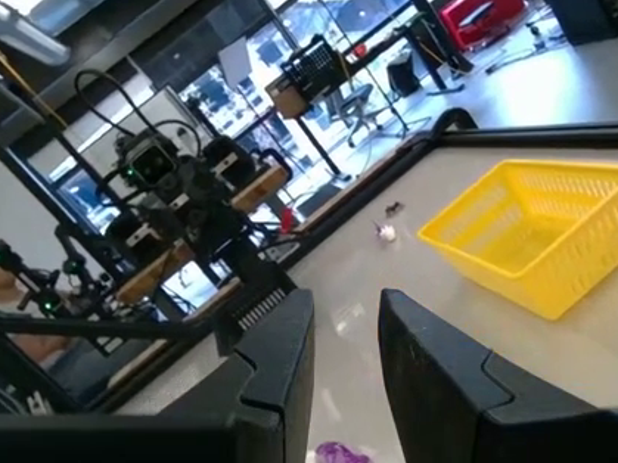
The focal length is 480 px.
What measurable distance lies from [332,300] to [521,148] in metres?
0.300

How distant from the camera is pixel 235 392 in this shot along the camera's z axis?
62 mm

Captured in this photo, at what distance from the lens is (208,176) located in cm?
56.2

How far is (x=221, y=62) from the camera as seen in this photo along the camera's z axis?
3.101 meters

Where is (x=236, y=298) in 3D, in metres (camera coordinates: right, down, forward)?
(-0.098, 0.091, 0.658)

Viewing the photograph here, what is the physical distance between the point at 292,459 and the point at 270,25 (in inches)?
135.26

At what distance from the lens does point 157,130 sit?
580 millimetres

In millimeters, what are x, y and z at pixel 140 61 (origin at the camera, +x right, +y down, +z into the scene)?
(-1108, -1124, 3181)

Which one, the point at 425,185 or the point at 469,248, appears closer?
the point at 469,248

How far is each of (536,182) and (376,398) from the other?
0.227 m

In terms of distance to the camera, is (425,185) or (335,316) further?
(425,185)

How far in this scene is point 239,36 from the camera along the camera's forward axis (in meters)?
3.213

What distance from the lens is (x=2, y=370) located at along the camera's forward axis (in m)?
0.685

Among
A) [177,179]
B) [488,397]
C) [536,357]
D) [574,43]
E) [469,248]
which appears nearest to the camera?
[488,397]

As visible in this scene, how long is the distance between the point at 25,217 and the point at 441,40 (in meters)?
2.868

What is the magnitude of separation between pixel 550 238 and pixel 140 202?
429mm

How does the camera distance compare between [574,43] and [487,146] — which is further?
[574,43]

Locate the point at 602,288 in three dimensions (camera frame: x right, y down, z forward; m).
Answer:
(0.191, 0.037, 0.309)

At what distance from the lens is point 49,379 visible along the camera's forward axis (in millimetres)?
714

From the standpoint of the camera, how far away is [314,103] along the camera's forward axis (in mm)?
3121

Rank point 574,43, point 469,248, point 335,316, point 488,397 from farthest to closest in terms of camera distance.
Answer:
point 574,43 → point 335,316 → point 469,248 → point 488,397

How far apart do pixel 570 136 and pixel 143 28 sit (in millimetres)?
3224

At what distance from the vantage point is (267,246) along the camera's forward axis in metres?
0.740
